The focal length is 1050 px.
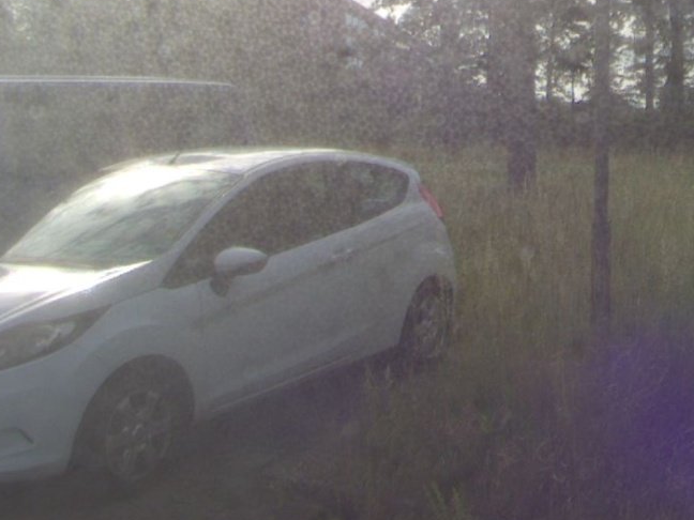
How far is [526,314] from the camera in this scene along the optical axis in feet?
17.1

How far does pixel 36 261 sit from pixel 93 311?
71cm

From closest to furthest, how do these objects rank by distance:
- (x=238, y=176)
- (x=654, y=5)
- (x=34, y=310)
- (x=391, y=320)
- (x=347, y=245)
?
1. (x=34, y=310)
2. (x=238, y=176)
3. (x=347, y=245)
4. (x=391, y=320)
5. (x=654, y=5)

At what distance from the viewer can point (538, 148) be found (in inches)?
695

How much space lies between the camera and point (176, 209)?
7.05m

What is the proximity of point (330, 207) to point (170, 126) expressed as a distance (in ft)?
6.59

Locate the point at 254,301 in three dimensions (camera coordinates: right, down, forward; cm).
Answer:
(-45, 19, 551)

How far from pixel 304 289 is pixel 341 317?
14.7 inches

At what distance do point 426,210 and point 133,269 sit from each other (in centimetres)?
245

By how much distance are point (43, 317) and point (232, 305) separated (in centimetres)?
95

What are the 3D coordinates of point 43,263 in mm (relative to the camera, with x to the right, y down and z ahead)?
(-1418, 4, 5262)

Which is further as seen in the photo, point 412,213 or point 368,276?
point 412,213

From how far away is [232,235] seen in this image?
6.61 metres

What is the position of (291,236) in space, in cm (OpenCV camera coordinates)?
(-32, -14, 641)

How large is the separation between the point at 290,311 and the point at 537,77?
12.8m

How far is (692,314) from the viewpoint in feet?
16.8

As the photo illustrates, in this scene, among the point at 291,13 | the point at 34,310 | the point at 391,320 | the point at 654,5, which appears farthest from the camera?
the point at 291,13

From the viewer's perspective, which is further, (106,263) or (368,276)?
(368,276)

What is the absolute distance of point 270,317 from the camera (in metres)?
5.61

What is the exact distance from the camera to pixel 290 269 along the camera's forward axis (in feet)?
18.9

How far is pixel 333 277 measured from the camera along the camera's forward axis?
603 centimetres

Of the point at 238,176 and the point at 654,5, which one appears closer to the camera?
the point at 238,176

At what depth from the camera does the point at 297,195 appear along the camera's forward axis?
629cm
